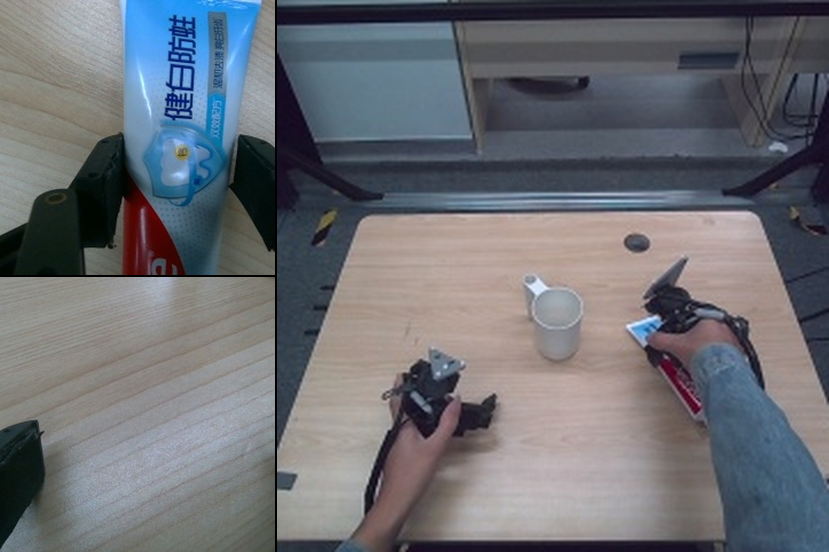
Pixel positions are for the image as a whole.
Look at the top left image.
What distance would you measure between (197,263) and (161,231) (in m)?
0.017

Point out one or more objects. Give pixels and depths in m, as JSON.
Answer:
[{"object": "toothpaste tube", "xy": [186, 97], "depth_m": 0.077}]

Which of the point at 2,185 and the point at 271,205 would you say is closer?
the point at 271,205

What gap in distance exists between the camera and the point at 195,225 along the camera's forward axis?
0.079 m

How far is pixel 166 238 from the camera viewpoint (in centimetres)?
7.9

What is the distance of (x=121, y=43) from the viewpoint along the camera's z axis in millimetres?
110

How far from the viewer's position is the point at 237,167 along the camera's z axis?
0.291 feet

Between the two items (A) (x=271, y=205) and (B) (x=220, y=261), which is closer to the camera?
(A) (x=271, y=205)

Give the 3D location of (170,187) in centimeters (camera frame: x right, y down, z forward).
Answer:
(1.0, 1.6, 7.8)

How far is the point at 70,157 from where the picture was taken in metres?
0.119

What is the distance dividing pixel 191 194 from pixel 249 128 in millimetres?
51

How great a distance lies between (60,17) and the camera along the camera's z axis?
11.1 centimetres

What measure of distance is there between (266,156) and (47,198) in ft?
0.213

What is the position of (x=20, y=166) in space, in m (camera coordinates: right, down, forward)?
(-0.055, 0.014, 0.122)

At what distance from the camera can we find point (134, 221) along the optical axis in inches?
3.22

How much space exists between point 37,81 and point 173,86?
69 millimetres

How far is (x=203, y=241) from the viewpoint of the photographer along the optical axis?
0.080 metres
